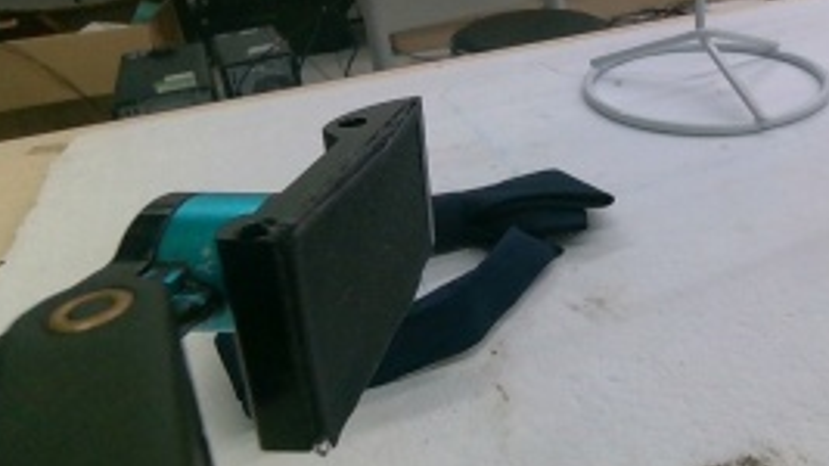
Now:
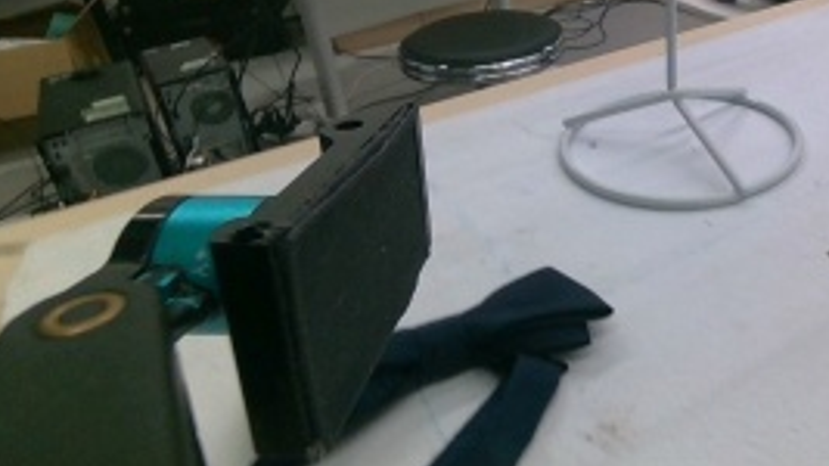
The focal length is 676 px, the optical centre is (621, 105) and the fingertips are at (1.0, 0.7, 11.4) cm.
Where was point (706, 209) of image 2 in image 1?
[724, 136]
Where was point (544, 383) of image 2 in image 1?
[536, 260]
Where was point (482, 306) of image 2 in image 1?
[483, 188]
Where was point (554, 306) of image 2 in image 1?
[553, 189]
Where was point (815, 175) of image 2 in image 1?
out of view
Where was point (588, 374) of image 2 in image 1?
[583, 257]
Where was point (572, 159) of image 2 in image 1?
[596, 92]
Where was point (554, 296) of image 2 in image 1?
[555, 184]
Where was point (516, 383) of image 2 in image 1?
[504, 250]
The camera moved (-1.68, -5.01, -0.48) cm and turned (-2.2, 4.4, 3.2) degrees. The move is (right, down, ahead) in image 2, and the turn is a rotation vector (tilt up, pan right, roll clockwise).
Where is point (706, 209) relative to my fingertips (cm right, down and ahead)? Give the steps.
Match in image 1: (724, 136)
Lens distortion: small
Without the rotation = (724, 136) rotated by (2.2, -4.4, -3.2) degrees = (672, 106)
Disparity in y = 106 - 209 = -103 px
Pixels from centre = 106 - 105 = 1 px
Depth = (focal length * move down - pixels from centre * move ahead) / disparity = (676 * (-5.01) - 1 * (-0.48)) / (-103) = (-3386.76 - (-0.48)) / (-103) = -3386.28 / (-103) = 32.9 cm
Right of the camera = (x - centre x) * depth / focal length = (706 - 621) * 32.9 / 676 = 4.1 cm
Down from the camera = (y - centre y) * depth / focal length = (209 - 105) * 32.9 / 676 = 5.1 cm
Offset = (right, down, depth) - fingertips = (4.1, 5.1, 32.9) - (1.0, 0.7, 11.4) = (3.1, 4.4, 21.5) cm
Between the fingers? no
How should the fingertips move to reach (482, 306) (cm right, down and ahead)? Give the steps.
Match in image 1: (483, 188)
Lens distortion: small
Without the rotation = (483, 188) rotated by (2.2, -4.4, -3.2) degrees = (433, 172)
Disparity in y = 172 - 306 = -134 px
Pixels from centre = 172 - 105 = 67 px
Depth = (focal length * move down - pixels from centre * move ahead) / disparity = (676 * (-5.01) - 67 * (-0.48)) / (-134) = (-3386.76 - (-32.16)) / (-134) = -3354.6 / (-134) = 25.0 cm
Right of the camera = (x - centre x) * depth / focal length = (482 - 621) * 25.0 / 676 = -5.1 cm
Down from the camera = (y - centre y) * depth / focal length = (306 - 105) * 25.0 / 676 = 7.4 cm
Offset = (right, down, depth) - fingertips = (-5.1, 7.4, 25.0) - (1.0, 0.7, 11.4) = (-6.1, 6.7, 13.6) cm
Between the fingers? no
